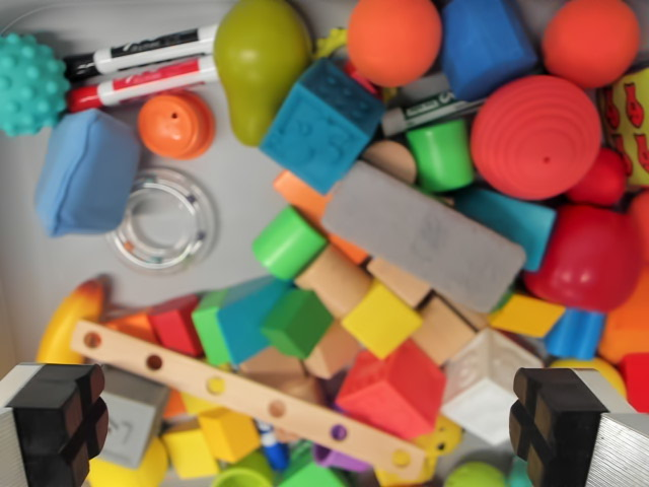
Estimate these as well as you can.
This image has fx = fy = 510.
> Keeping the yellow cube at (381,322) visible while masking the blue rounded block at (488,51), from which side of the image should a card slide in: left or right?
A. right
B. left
A
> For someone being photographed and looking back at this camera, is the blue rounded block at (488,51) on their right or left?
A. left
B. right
A
